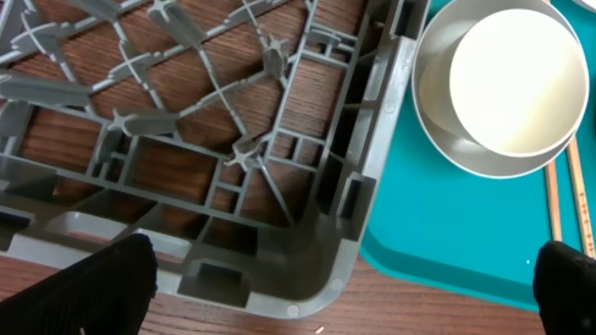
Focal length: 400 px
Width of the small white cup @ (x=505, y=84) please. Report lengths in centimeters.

I'd estimate 8 centimetres.

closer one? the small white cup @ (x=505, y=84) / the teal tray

It looks like the small white cup is nearer.

